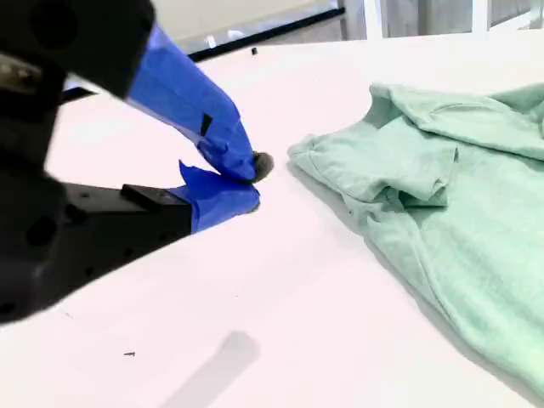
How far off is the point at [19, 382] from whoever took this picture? That's 18.0cm.
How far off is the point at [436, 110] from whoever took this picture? That's 29.3cm.
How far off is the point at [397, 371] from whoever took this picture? That's 13.6cm.
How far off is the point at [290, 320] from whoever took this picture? That's 17.0cm.
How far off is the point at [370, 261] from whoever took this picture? That's 18.9cm.
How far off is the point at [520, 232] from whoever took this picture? That's 17.4cm.
